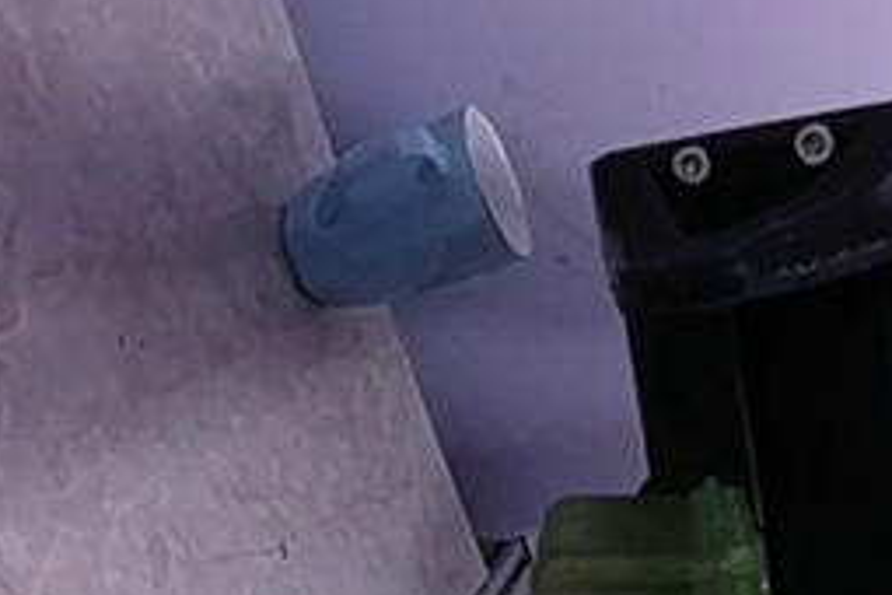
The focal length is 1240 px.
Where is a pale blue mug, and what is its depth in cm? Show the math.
Position in the image: (425, 211)
Edge pixels: (375, 137), (426, 289)
Apparent span = √((426 − 375)² + (289 − 137)²) = 160 px
Physical span ≈ 8.0 cm
Depth = focal length × physical span / apparent span = 1240 × 8.0 / 160 = 62.0 cm
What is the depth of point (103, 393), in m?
0.416
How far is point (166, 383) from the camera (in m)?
0.462
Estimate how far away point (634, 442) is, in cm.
81.3
